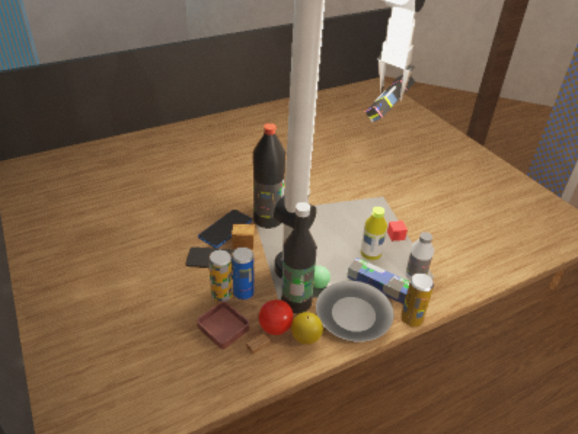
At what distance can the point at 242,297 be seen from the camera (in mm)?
1291

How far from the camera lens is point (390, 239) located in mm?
1488

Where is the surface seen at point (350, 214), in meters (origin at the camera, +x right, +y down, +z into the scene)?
(0.182, -0.006, 1.569)

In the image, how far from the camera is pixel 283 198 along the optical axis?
49.12 inches

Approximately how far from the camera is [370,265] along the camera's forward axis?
1.355 m

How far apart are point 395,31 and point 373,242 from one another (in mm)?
538

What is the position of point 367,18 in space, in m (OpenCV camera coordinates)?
(0.316, -0.798, 2.089)

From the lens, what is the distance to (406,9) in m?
1.248

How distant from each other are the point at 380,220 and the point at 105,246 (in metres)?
0.744

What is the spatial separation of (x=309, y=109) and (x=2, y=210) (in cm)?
102.1

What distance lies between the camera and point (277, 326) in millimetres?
1180

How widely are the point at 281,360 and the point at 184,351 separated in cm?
21.9

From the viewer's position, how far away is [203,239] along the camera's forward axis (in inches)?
57.14

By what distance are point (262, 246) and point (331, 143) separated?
591mm

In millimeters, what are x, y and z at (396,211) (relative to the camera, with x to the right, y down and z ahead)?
(324, -15, 1588)

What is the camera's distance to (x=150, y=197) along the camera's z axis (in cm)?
159.8

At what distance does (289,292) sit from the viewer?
4.052 feet
